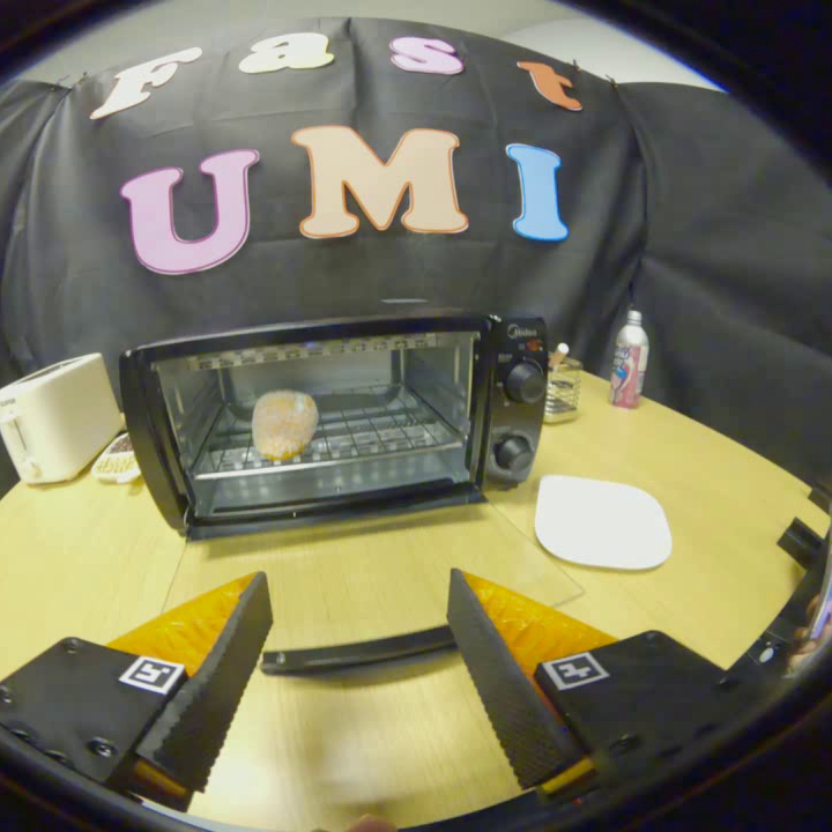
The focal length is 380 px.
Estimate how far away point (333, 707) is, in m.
0.17
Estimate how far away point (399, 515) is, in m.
0.36
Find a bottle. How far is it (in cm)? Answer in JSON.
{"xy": [629, 359], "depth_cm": 53.3}
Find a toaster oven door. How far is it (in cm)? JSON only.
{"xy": [371, 573], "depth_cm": 28.6}
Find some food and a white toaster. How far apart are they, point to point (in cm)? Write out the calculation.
Food: at (286, 423), depth ≈ 31.4 cm
White toaster: at (57, 417), depth ≈ 39.8 cm
Gap across the image ≈ 36.4 cm
Depth gap = 39.8 − 31.4 = 8.4 cm
Total distance = √(gap across the image² + depth gap²) = √(36.4² + 8.4²) = 37.4 cm
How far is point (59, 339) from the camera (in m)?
0.63
